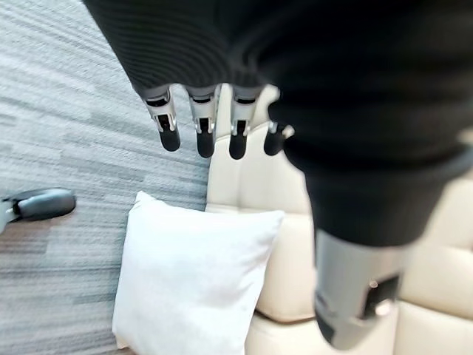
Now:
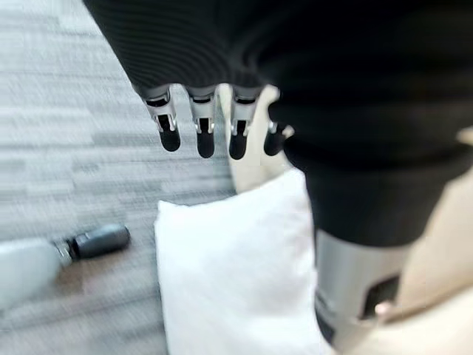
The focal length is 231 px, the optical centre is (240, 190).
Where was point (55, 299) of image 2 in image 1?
[18, 257]
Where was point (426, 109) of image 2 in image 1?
on the gripper
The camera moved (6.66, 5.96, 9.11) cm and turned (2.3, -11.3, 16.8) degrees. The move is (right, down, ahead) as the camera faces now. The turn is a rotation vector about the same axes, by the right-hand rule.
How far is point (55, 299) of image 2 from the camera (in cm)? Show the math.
In image 1: (18, 257)
Lens distortion: small
With the camera's turn undone = (18, 257) rotated by (-2.3, 11.3, -16.8) degrees = (114, 305)
Shift in x = 114 − 55 = 59 px
Pixels from centre = 114 − 240 = -126 px
Depth = (focal length × move right − pixels from centre × move ahead) / shift = (231 × 6.66 − (-126) × 9.11) / 59 = (1538.46 − (-1147.86)) / 59 = 2686.32 / 59 = 45.5 cm
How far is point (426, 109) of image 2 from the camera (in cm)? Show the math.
In image 1: it moves with the camera, so can't triangulate
Estimated depth ≈ 4.5 cm
